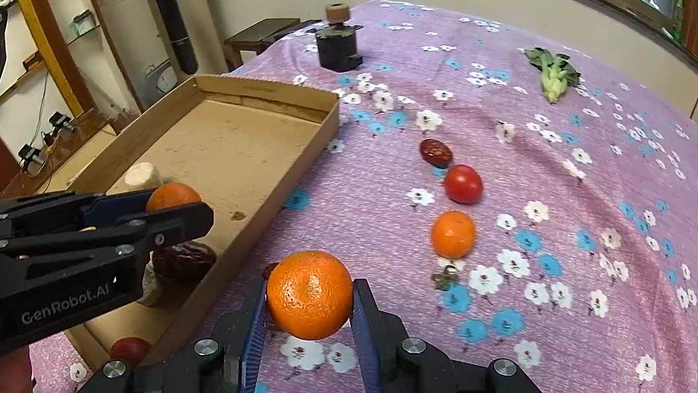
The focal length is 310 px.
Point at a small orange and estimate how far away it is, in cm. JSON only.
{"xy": [308, 291], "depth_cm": 10.3}
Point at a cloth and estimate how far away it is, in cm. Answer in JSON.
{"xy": [570, 266], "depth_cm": 17.1}
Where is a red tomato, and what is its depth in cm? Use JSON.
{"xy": [463, 184], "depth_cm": 21.5}
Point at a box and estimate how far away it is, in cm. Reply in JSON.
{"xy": [241, 140], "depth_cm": 31.3}
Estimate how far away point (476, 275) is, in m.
0.188
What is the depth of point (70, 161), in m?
1.345
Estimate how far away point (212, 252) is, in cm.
21.5
